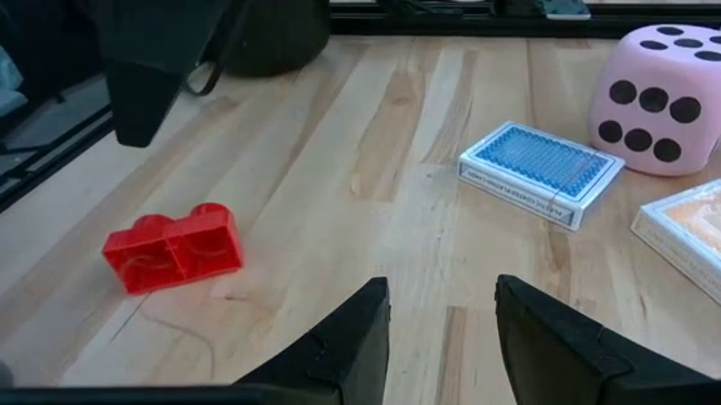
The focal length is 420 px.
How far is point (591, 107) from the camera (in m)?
0.30
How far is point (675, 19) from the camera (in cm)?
48.3
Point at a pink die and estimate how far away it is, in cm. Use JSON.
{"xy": [683, 68], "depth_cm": 24.6}
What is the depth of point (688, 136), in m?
0.26
